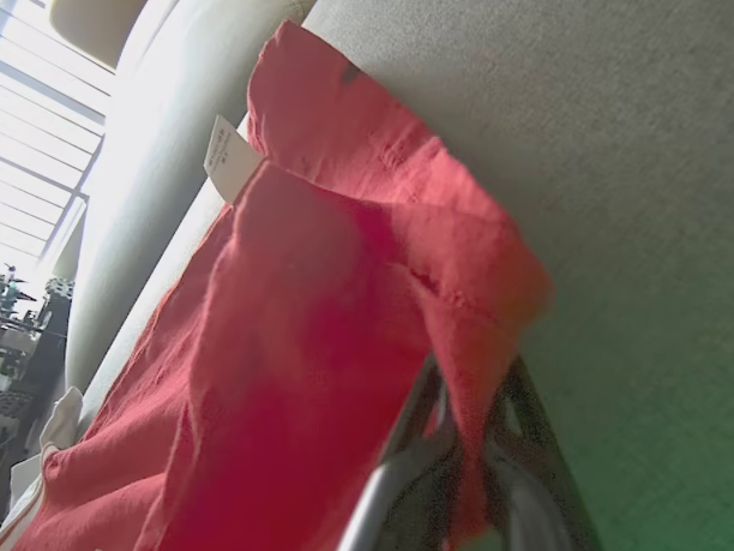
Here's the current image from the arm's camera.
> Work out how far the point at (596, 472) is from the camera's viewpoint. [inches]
Maybe 4.3 in.
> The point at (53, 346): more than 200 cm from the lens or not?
yes
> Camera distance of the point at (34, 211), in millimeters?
The point at (34, 211) sits about 3693 mm away.
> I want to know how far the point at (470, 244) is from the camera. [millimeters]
Close to 111 mm.
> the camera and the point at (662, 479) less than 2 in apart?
no
